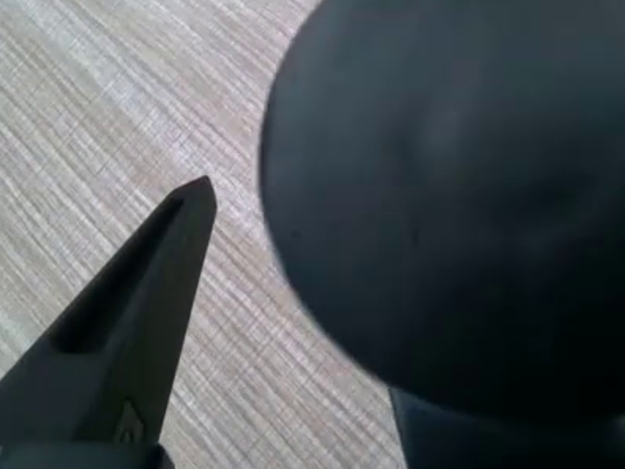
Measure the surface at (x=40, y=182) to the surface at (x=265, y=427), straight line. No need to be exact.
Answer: 14 cm.
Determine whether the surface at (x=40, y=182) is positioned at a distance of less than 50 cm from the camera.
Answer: Yes.
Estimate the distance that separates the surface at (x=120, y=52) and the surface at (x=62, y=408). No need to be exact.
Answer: 19 cm.
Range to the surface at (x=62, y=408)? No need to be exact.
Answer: 7 cm.
